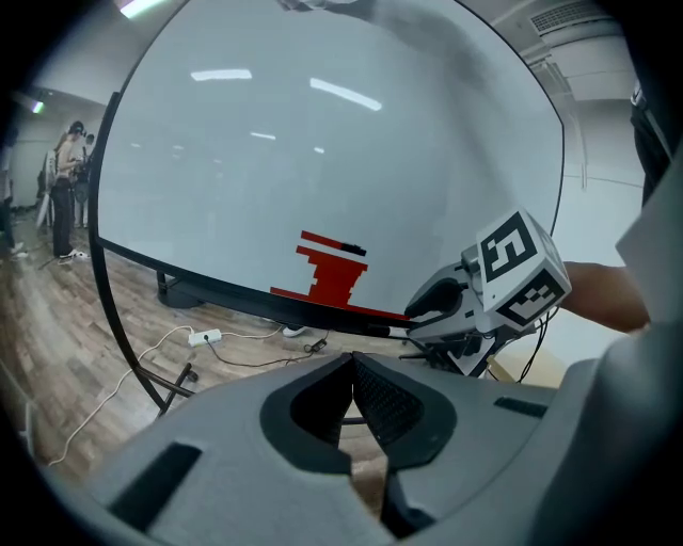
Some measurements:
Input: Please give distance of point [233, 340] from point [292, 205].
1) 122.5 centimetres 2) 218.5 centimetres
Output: 1
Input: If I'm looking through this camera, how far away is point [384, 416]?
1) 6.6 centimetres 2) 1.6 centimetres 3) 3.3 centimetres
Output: 1
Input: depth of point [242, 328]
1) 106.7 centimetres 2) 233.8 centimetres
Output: 1
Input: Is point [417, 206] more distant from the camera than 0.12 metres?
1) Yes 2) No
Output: 1
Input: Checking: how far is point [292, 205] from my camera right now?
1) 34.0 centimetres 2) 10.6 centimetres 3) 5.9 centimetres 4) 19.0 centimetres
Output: 4
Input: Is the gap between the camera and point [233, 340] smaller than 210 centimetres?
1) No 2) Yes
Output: 2
